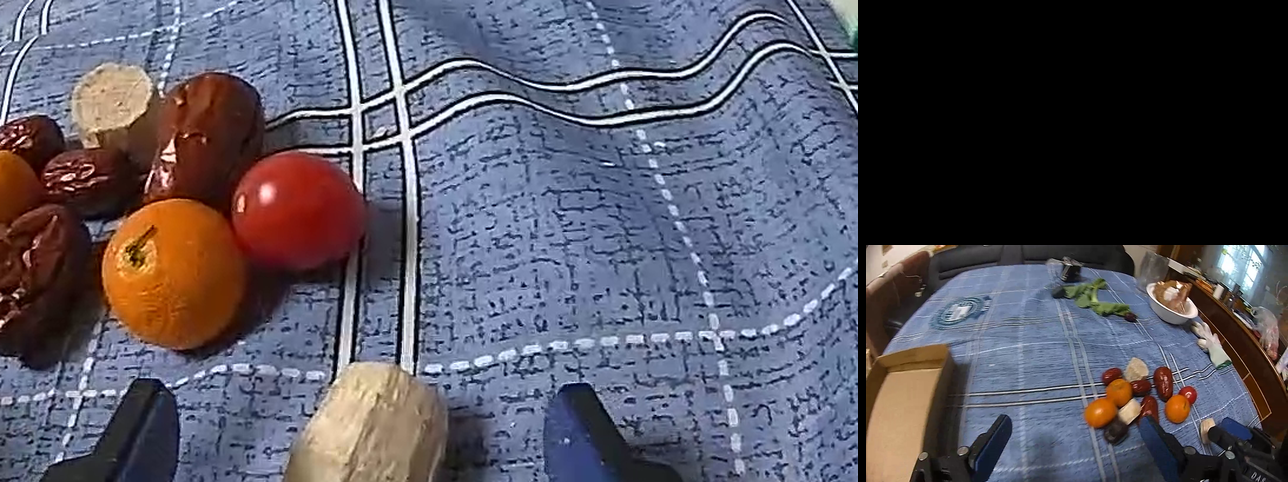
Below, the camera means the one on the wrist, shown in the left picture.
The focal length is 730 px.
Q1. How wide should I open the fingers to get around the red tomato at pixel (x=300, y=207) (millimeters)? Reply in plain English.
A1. Width-wise, the red tomato at pixel (x=300, y=207) comes in at 32 millimeters.

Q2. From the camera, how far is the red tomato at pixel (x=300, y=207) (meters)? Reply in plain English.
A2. The red tomato at pixel (x=300, y=207) is at a depth of 0.161 meters.

